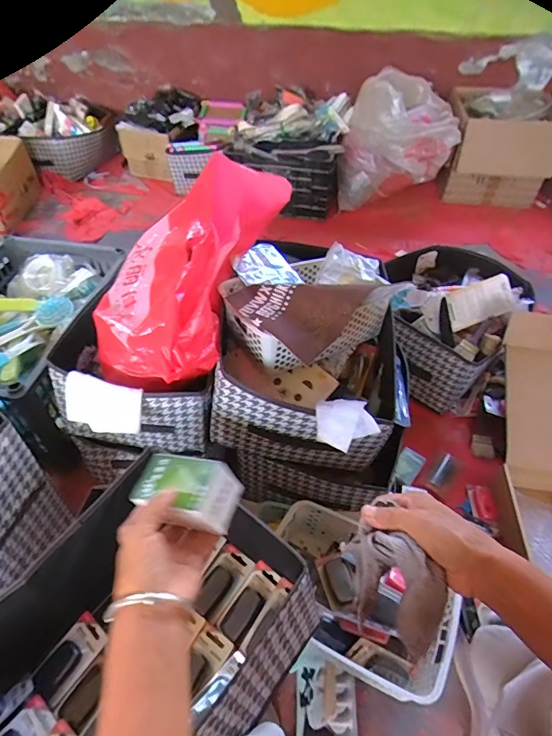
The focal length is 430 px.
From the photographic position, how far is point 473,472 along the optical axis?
3.121ft

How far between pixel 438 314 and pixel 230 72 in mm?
1527

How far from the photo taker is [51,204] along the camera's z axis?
1703 mm

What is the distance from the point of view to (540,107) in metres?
1.45

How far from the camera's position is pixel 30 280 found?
102.6cm

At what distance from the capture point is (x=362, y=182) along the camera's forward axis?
5.088 feet

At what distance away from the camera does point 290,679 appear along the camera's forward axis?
68.5 cm

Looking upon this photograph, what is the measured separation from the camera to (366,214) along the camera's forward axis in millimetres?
1600

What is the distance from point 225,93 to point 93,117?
1.918 feet

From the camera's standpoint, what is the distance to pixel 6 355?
86.4 cm

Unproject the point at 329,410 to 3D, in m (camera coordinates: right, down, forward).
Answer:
(0.077, 0.062, 0.616)

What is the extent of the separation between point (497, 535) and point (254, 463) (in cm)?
51.1

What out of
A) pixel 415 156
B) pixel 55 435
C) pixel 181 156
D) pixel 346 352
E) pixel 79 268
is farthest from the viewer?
pixel 181 156

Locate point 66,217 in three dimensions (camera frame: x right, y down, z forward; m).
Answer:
(-0.804, -0.579, 1.637)

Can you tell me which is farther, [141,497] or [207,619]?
[207,619]

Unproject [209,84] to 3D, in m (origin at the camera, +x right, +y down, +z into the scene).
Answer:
(-0.290, -1.240, 1.865)

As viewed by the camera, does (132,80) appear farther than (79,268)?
Yes

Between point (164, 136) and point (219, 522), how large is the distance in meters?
1.69

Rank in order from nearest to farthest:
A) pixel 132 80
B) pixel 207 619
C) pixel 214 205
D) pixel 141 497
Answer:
1. pixel 141 497
2. pixel 207 619
3. pixel 214 205
4. pixel 132 80

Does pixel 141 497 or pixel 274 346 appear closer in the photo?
pixel 141 497

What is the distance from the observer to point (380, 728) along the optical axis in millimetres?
653

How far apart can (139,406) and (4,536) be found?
0.956 ft

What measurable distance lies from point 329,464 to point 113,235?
4.276ft
